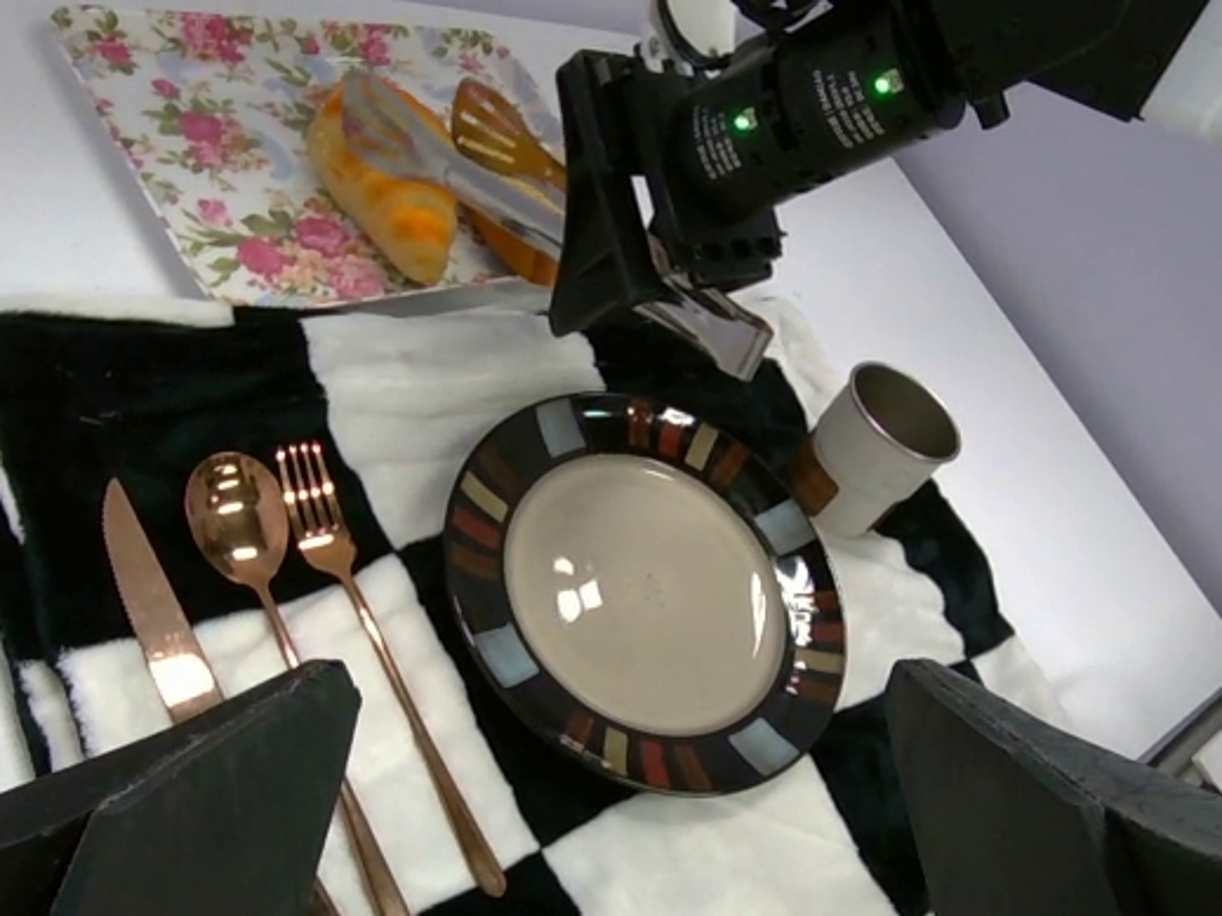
To separate the cup from the golden-orange croissant by inserting the gripper between them, on which side of the golden-orange croissant does it enter in the image, left or right?
=> right
With the photo rotated by two full turns, is the golden-orange croissant to the left or right of the cup?
=> left
If something struck the dark-rimmed plate seen at [799, 636] on its right as seen in the photo, would the dark-rimmed plate seen at [799, 636] move toward the middle or the edge of the frame?
=> the middle
